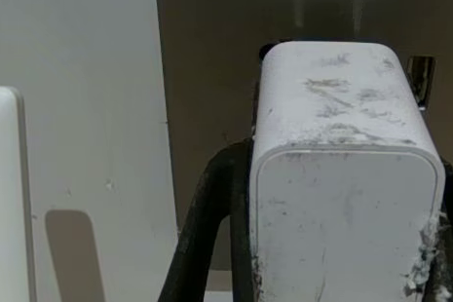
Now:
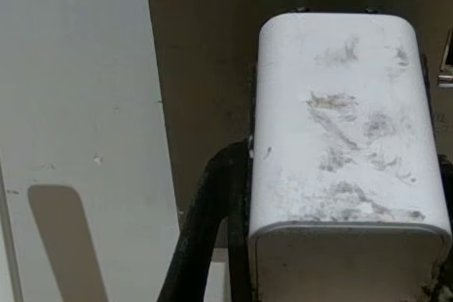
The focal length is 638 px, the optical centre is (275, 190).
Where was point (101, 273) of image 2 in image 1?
out of view
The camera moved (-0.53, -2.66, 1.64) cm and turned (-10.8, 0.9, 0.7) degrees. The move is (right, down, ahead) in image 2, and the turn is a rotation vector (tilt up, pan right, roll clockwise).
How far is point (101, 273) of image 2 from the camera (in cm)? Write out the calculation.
In image 1: out of view, so can't triangulate
Depth by eye ≈ 18.8 cm
